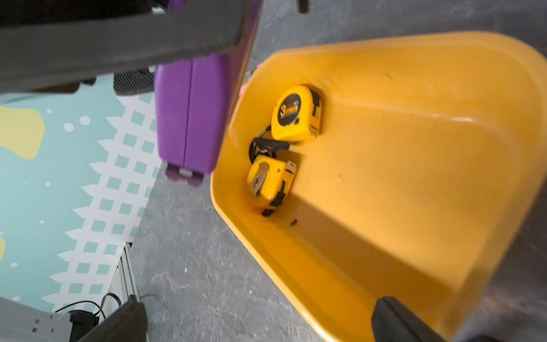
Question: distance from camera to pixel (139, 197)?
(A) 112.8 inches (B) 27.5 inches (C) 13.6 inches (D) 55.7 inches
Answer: B

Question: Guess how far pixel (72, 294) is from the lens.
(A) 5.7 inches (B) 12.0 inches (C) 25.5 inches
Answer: C

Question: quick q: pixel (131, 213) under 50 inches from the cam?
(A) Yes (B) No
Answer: A

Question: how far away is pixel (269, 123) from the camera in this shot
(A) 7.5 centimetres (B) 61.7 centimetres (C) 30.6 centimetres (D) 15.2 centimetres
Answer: C

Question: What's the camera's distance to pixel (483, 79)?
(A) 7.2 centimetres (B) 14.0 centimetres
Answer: B

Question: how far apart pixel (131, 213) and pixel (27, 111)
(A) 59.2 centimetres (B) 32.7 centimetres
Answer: B

